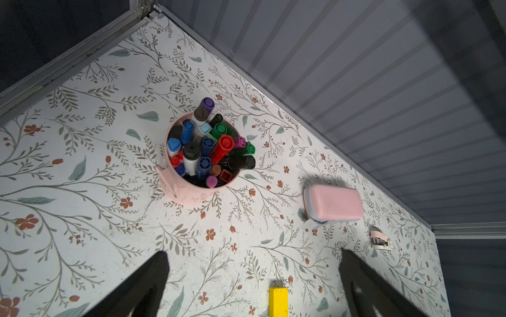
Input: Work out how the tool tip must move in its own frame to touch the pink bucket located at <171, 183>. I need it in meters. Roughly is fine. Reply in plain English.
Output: The hand-frame displacement from the fingertips to the pink bucket located at <171, 183> is 0.09 meters to the left, 0.02 meters down and 0.10 meters forward.
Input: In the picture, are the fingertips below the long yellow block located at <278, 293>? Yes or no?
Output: No.
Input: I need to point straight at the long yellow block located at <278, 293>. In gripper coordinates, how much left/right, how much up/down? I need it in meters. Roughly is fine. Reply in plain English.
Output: The sideways and vertical offset from the gripper's axis to the long yellow block located at <278, 293> is 0.04 meters to the right and 0.23 meters down.
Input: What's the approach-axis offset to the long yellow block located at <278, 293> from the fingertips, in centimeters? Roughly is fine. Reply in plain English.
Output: Measured along the approach axis, the fingertips are short of the long yellow block located at <278, 293> by 10 centimeters.
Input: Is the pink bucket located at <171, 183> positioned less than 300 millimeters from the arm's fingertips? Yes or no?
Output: Yes
